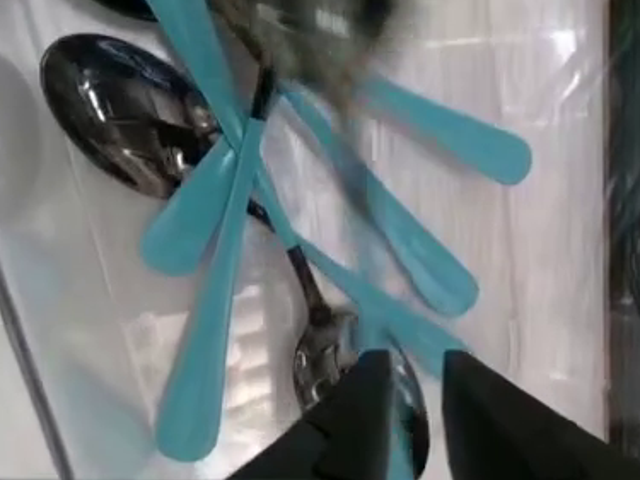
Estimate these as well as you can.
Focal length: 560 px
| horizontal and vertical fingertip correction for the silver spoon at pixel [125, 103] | 75 mm to the left / 48 mm up |
